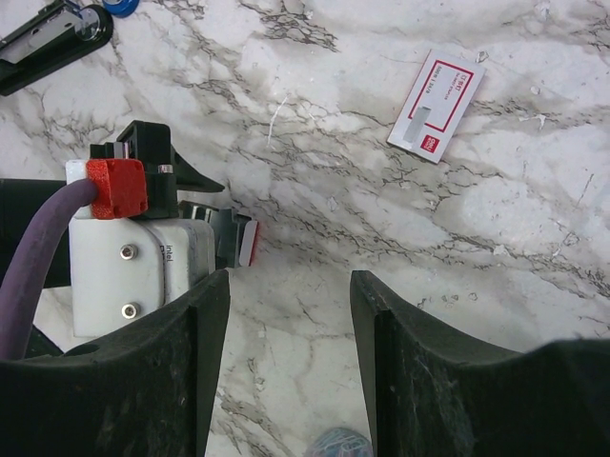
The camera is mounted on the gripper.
* **fingertip distance (the box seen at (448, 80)):** 187 millimetres
